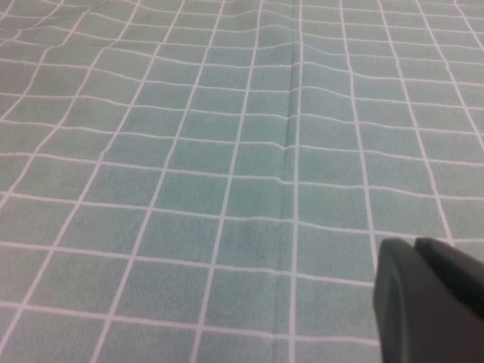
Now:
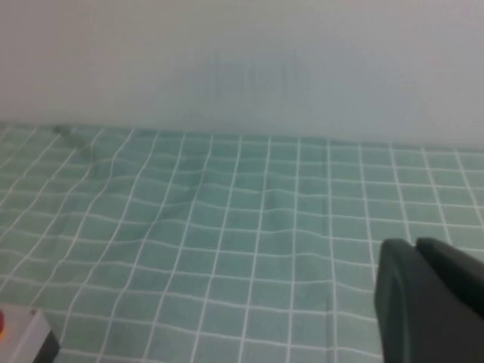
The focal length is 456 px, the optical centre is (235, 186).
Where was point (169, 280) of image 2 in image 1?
[109, 42]
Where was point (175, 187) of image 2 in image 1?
out of view
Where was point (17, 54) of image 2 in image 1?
out of view
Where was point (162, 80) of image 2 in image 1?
out of view
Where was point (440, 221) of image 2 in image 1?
[417, 10]
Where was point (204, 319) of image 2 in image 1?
[149, 69]
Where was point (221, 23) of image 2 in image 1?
out of view
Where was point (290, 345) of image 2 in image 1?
[247, 89]
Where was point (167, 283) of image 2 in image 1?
[107, 43]
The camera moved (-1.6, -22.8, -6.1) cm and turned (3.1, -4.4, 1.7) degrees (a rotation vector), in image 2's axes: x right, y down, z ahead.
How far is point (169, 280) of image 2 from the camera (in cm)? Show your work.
In image 1: (109, 42)
Lens distortion: small
With the camera's turn undone = (109, 42) rotated by (-3.1, 4.4, -1.7) degrees = (144, 74)
Shift in y = 74 - 280 = -206 px
Pixels from centre = 74 - 186 = -112 px
Depth = (focal length * move down - pixels from centre * move ahead) / shift = (456 * (-22.8) - (-112) * (-6.1)) / (-206) = (-10396.8 - 683.2) / (-206) = -11080 / (-206) = 53.8 cm
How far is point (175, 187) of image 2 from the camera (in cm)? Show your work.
In image 1: out of view, so can't triangulate
Depth by eye ~ 67.3 cm
